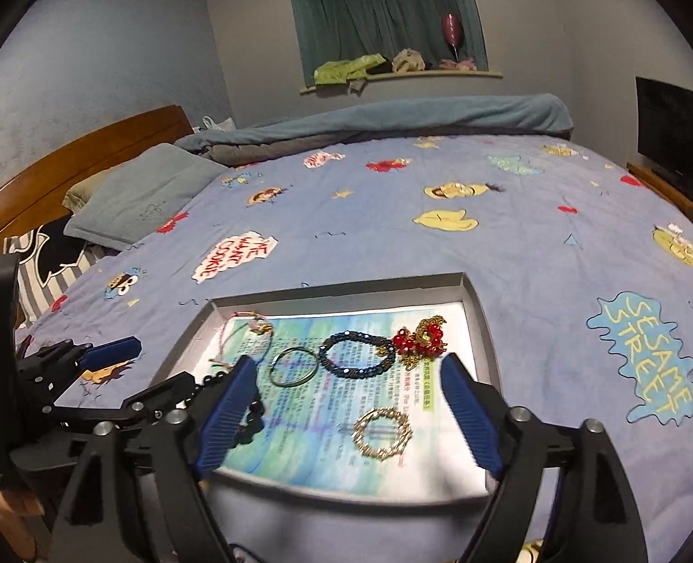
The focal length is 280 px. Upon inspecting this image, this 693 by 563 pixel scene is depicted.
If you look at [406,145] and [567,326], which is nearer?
[567,326]

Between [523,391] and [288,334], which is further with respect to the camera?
[288,334]

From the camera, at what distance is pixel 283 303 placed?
298mm

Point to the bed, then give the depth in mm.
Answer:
(509,243), 320 mm

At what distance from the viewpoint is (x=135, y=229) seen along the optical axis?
2.216 ft

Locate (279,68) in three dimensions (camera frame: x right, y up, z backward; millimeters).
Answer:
(-539, 1741, -1768)

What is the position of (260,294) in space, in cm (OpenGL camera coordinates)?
(-9.5, -1.4, -30.0)

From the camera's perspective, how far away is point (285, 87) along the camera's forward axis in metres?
1.872

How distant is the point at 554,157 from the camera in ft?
1.904

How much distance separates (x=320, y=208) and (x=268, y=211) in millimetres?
133

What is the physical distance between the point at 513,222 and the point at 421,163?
15.35 inches

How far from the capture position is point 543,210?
1.207 ft

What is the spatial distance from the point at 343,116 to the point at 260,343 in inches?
41.50

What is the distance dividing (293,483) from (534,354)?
20.8 centimetres

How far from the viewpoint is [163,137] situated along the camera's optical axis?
123.9 centimetres

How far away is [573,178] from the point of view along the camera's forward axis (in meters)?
0.450

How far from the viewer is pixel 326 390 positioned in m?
0.216

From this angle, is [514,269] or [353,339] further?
[514,269]
